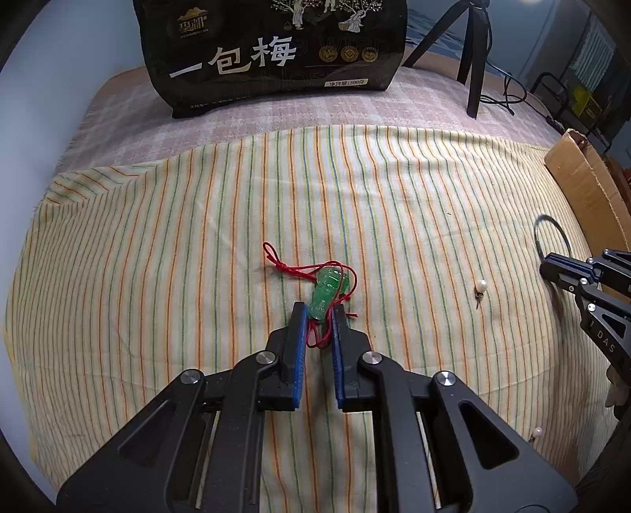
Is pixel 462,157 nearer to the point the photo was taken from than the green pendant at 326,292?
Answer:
No.
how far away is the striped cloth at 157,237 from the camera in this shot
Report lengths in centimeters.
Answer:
About 12.8 cm.
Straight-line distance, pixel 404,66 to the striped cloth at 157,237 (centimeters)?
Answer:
About 36.4 cm.
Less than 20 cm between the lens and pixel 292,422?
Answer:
Yes.
